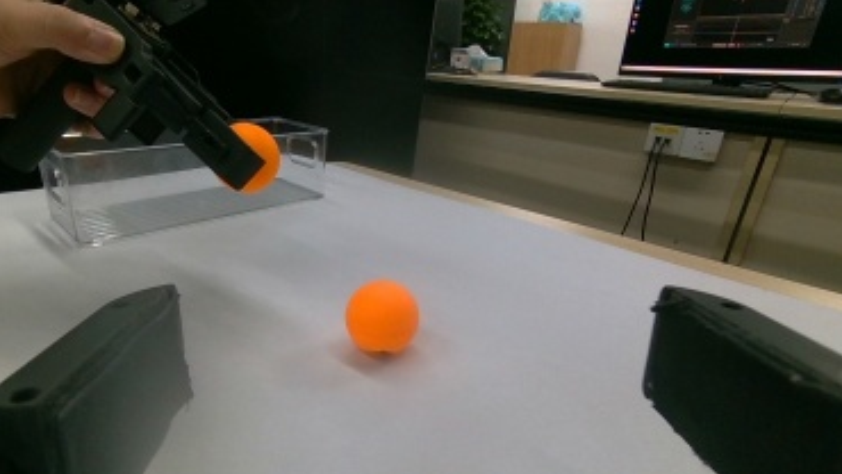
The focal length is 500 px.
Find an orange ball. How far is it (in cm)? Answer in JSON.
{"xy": [383, 308], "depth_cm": 25.0}
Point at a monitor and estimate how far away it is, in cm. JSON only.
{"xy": [724, 39], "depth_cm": 142.5}
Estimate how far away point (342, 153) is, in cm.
112.6
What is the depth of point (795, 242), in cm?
122.1
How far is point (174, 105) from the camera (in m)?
0.243
